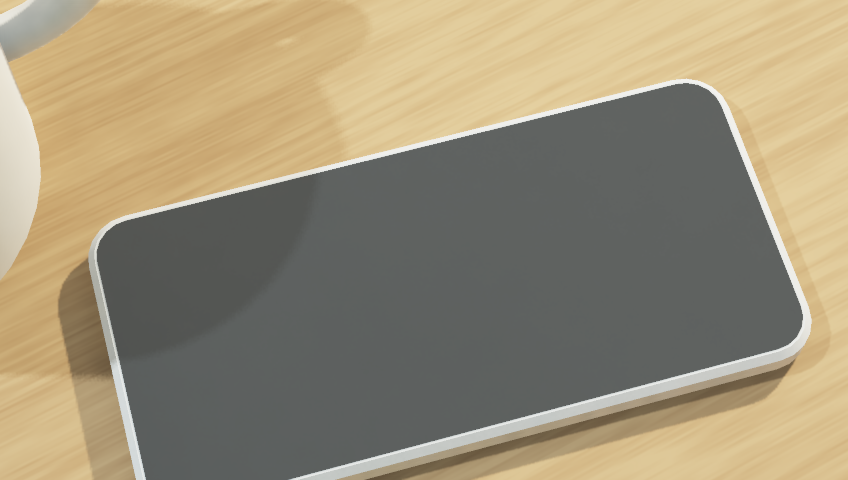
Prompt: What's the depth of the surface at <131, 134> in this frame?
Response: 16.1 inches

Prompt: Need depth of the phone near <447, 293> from the camera.
Response: 15.1 inches

Prompt: Estimate the camera's range to the surface at <386, 227>.
Response: 15.3 inches

Prompt: Need depth of the surface at <697, 246> from the camera.
Response: 15.2 inches

Prompt: For the log: distance between the phone near <447, 293> and the surface at <831, 17>?
Response: 4.5 inches

Prompt: How far into the scene is the surface at <582, 152>, counting from the camera?
Response: 15.6 inches

Prompt: How far does the surface at <831, 17> lie from the point of view of this shot?
Response: 16.6 inches

Prompt: Say the depth of the surface at <561, 338>.
Response: 14.9 inches

